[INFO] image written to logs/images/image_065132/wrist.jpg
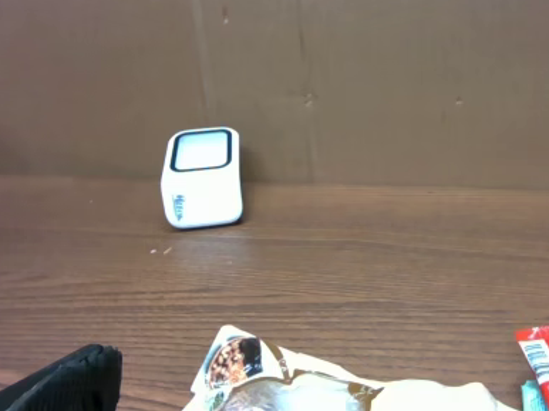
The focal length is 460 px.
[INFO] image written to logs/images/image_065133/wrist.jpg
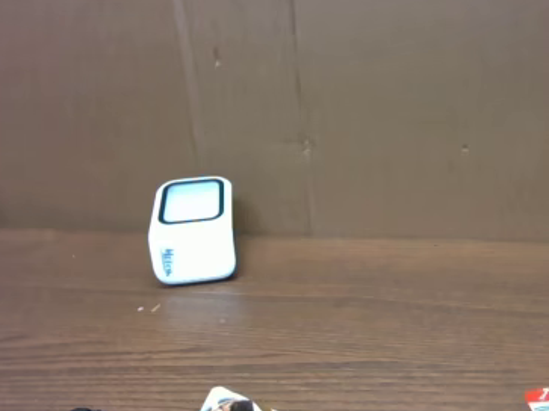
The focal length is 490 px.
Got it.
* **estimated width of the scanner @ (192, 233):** 9 centimetres
